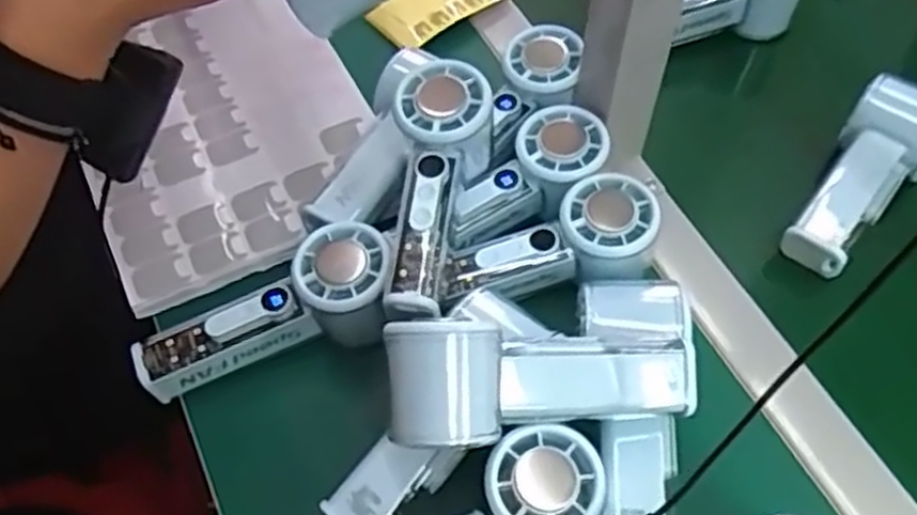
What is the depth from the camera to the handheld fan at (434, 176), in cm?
46.7
